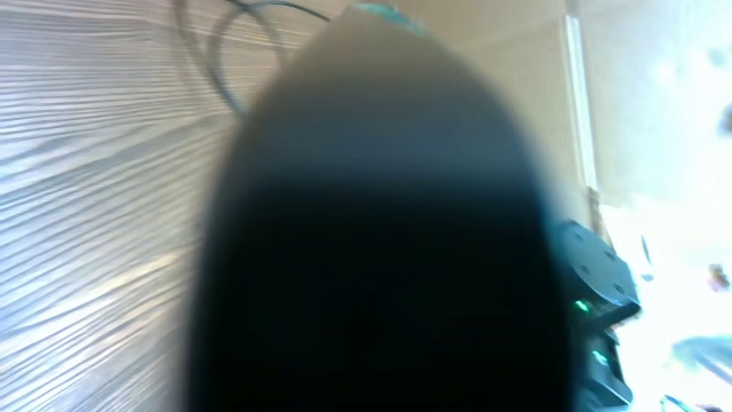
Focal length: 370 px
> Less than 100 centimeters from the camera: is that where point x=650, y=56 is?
Yes.
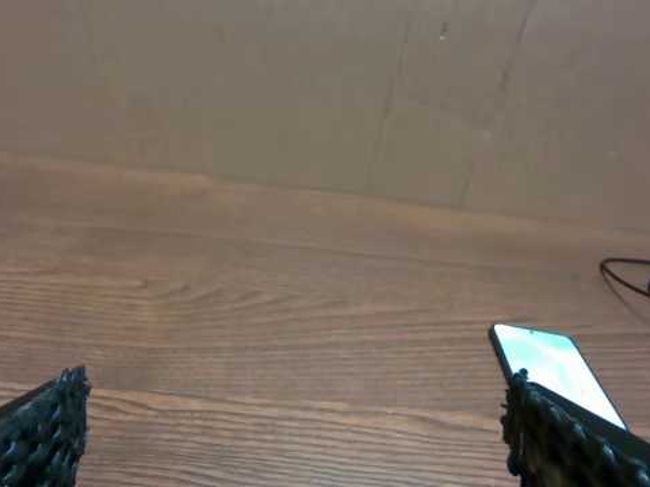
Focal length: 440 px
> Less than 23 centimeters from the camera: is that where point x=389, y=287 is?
No.
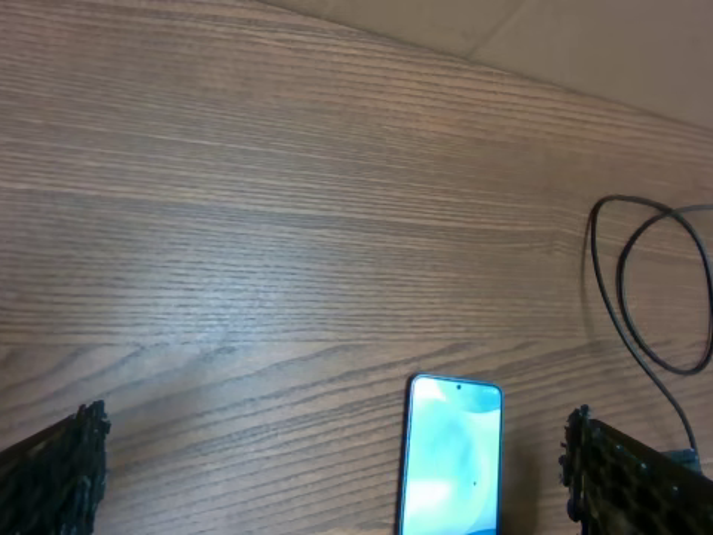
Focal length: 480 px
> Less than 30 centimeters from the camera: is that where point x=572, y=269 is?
No.
